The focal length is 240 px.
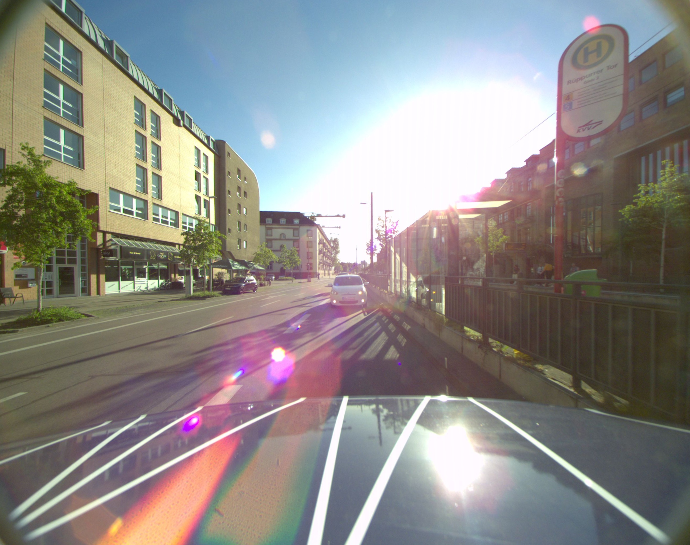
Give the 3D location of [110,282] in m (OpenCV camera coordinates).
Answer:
(-20.26, 0.65, 20.80)

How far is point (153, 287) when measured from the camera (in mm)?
22783

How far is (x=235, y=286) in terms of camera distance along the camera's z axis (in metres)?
21.5

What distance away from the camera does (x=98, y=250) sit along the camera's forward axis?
1761cm

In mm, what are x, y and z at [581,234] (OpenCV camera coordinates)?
(28615, -4925, 29452)

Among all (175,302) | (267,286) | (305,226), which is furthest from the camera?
(305,226)

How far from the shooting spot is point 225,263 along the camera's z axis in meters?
26.5

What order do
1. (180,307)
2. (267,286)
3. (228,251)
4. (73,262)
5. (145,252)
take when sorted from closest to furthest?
(180,307), (73,262), (145,252), (267,286), (228,251)

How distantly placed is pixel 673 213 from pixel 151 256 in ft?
105

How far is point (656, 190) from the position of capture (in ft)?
34.7

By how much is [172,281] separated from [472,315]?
28.9 meters

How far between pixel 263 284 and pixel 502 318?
31.2 m

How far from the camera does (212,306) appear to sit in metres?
14.3

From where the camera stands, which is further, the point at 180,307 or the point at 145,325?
the point at 180,307

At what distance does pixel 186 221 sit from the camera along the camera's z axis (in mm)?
26288

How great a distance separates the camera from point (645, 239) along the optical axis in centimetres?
2013

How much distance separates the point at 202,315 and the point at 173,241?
17.7 metres

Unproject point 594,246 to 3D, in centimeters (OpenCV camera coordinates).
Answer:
(2677, -312, 2617)

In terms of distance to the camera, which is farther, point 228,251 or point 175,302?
point 228,251

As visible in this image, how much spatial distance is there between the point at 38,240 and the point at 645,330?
64.1ft

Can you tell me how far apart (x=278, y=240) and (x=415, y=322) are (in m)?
65.8

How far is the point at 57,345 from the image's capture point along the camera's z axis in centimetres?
661

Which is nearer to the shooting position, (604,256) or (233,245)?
(604,256)
